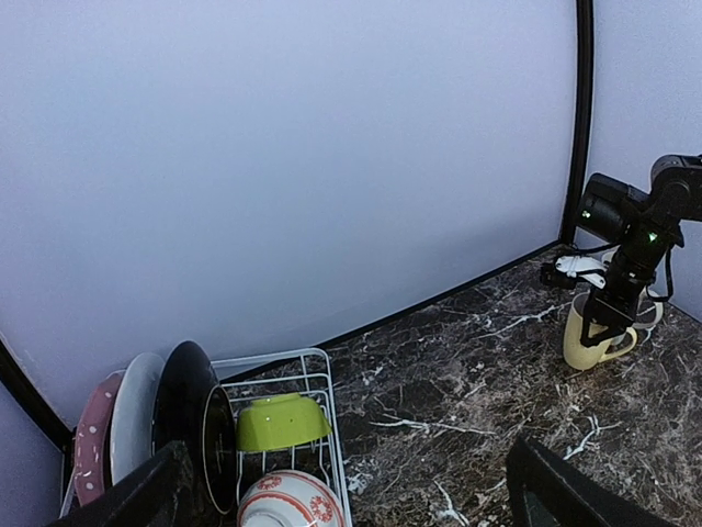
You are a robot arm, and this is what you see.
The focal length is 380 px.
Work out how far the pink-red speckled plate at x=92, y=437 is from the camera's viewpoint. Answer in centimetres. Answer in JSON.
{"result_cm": 26.5}
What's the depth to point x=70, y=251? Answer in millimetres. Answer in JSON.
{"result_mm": 403}
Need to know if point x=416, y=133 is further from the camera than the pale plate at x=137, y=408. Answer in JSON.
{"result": true}
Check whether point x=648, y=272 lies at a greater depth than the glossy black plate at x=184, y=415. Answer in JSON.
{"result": true}
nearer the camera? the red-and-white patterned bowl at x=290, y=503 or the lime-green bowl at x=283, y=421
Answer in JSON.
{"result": "red-and-white patterned bowl"}
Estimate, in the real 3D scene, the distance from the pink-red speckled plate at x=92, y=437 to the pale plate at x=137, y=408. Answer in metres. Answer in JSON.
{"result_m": 0.061}
